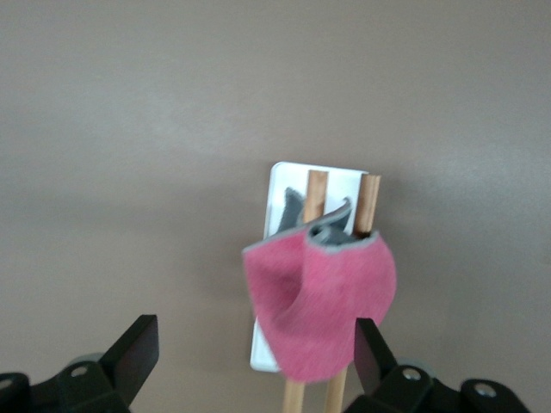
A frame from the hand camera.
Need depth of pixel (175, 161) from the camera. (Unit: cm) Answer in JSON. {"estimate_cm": 35.5}
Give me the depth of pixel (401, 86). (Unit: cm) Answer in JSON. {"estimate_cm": 34.4}
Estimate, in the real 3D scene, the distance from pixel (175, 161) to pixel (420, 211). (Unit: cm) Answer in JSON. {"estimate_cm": 27.1}
